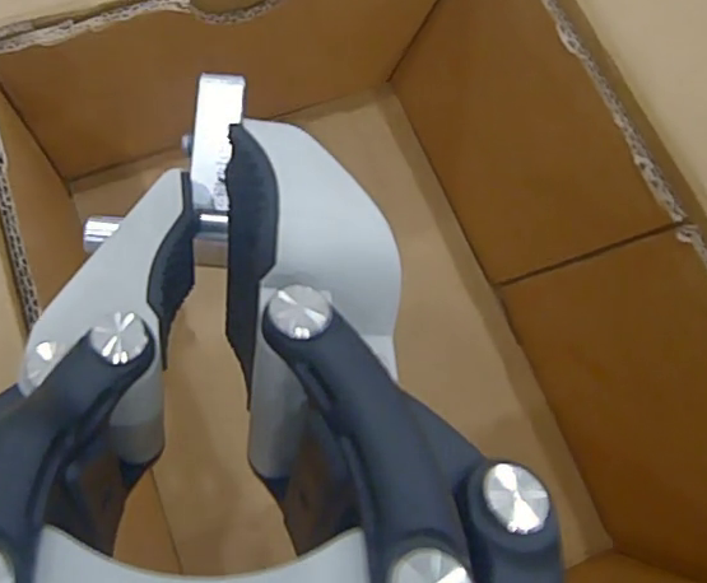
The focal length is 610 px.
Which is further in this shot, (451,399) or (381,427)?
(451,399)

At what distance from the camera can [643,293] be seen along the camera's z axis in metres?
0.267

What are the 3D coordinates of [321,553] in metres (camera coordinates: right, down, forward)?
(-0.004, 0.027, 0.069)

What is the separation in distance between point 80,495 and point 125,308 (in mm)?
28

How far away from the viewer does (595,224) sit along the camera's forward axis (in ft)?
0.903

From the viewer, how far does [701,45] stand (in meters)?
0.238

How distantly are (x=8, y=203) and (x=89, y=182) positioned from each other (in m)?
0.140

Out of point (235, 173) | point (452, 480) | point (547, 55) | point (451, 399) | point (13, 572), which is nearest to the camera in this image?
point (13, 572)

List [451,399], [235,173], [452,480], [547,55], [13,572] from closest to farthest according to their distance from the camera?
[13,572] < [452,480] < [235,173] < [547,55] < [451,399]

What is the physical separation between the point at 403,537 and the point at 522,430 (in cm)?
31.6

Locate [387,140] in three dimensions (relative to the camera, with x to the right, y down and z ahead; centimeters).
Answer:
(2.0, -9.3, 38.4)

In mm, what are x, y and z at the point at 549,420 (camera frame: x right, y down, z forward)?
(102, 69, 370)

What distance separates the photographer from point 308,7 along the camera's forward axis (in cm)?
26.1

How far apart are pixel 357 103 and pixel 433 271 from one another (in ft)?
0.371

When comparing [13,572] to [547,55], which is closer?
[13,572]

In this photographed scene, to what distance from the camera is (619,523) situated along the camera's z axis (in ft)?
1.141

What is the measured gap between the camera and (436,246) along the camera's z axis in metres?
0.383

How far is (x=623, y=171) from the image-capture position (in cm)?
24.8

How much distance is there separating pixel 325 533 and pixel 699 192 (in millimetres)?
206

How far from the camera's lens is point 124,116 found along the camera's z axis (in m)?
0.282

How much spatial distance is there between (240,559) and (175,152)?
0.724 feet

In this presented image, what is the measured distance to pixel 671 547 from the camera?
0.313 m
